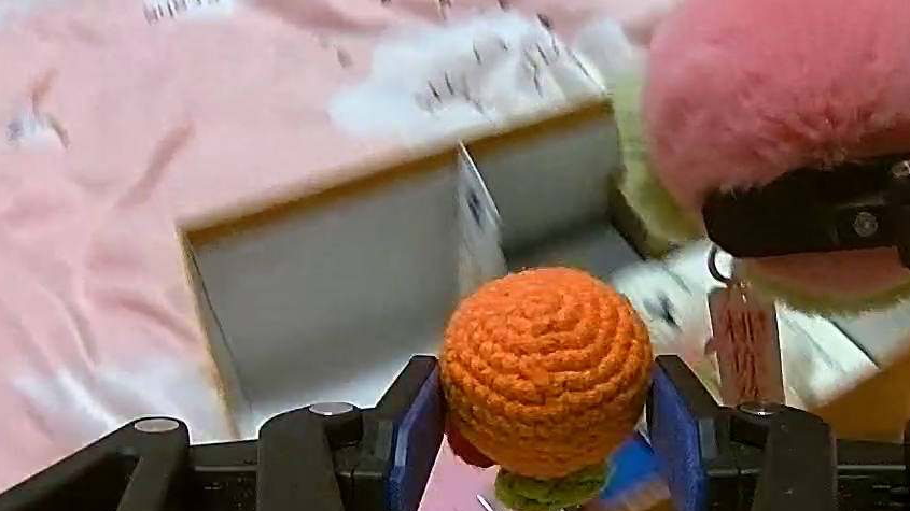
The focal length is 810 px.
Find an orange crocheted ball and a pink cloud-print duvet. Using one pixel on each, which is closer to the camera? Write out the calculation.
Orange crocheted ball: pixel (543, 356), depth ≈ 13.5 cm
Pink cloud-print duvet: pixel (115, 71), depth ≈ 65.1 cm
Comparison: 13.5 < 65.1
Answer: orange crocheted ball
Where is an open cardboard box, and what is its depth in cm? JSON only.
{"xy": [321, 263], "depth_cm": 40.0}
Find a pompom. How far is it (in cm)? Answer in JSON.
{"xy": [810, 79], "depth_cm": 15.5}
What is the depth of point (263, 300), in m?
0.39
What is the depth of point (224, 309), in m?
0.38
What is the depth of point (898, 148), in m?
0.16
